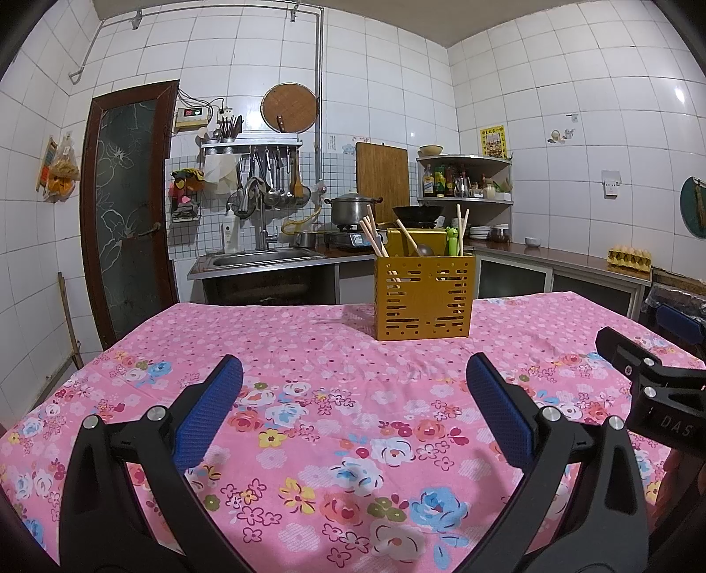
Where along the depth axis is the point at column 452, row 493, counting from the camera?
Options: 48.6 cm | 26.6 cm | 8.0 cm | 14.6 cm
14.6 cm

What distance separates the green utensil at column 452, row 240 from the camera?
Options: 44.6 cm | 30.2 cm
44.6 cm

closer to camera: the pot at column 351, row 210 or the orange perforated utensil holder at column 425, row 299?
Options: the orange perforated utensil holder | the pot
the orange perforated utensil holder

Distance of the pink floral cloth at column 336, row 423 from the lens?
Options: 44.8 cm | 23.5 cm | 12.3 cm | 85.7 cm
23.5 cm

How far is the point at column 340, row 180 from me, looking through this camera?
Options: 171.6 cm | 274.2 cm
171.6 cm

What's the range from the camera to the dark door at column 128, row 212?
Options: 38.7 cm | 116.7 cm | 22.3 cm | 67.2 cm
116.7 cm

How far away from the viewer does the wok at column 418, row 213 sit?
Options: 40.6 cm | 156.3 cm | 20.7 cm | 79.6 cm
156.3 cm

